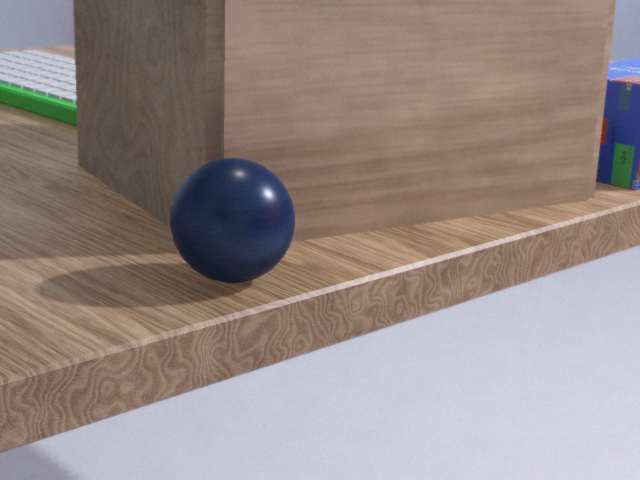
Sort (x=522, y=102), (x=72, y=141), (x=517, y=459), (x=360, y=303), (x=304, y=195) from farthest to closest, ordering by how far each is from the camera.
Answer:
(x=517, y=459)
(x=72, y=141)
(x=522, y=102)
(x=304, y=195)
(x=360, y=303)

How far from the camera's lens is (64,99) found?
2.770 feet

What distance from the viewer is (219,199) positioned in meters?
0.478

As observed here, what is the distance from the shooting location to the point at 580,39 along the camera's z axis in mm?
633

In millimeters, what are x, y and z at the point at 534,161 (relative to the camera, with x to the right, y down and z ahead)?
(124, -45, 641)

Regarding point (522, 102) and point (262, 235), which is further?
point (522, 102)

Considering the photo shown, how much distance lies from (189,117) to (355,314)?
128 mm

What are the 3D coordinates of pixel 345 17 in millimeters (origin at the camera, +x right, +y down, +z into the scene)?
(13, -110, 551)

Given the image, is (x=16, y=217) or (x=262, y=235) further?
(x=16, y=217)

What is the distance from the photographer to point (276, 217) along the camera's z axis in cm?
48.6

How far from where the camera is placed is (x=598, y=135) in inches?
26.22

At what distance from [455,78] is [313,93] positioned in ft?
0.288

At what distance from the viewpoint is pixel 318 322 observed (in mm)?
507

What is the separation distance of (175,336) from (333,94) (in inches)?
6.66

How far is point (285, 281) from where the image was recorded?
1.686 feet

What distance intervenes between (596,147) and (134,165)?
27.4cm

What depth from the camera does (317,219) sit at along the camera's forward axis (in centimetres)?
57.6

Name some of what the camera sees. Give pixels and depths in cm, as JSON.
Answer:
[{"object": "ball", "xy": [232, 220], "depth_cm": 47.7}]
